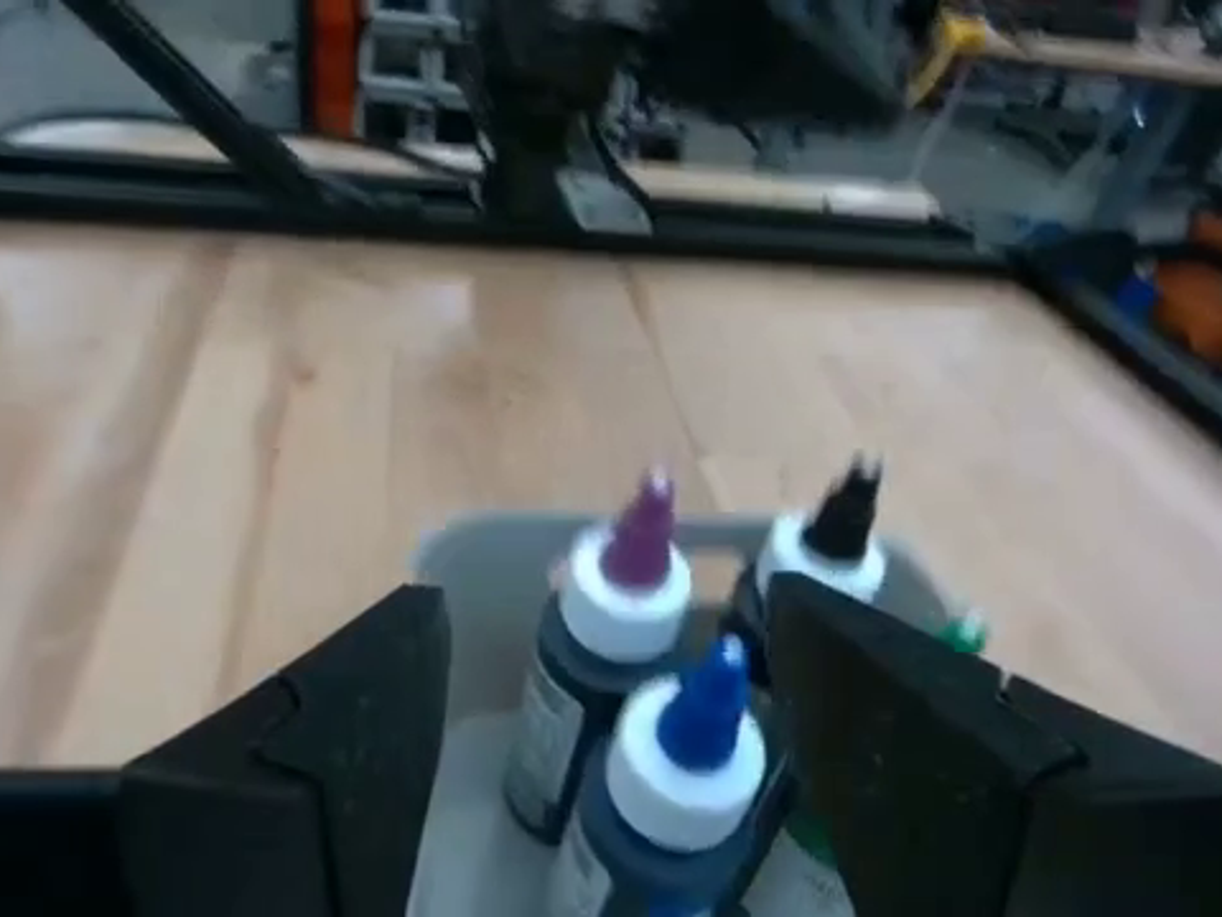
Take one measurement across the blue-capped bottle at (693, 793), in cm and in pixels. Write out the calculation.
Real span ~ 2.7 cm
Opposite edges: (602, 763), (747, 812)
Apparent span = sqrt((747 - 602)**2 + (812 - 763)**2) = 153 px
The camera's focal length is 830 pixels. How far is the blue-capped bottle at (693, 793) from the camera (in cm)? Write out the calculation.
Depth = focal length * real span / apparent span = 830 * 2.7 / 153 = 14.6 cm
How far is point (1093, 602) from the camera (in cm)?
33.9
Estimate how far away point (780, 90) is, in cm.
28.0
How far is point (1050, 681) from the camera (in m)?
0.30
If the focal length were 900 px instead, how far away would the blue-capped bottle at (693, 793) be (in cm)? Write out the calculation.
Depth = focal length * real span / apparent span = 900 * 2.7 / 153 = 15.9 cm
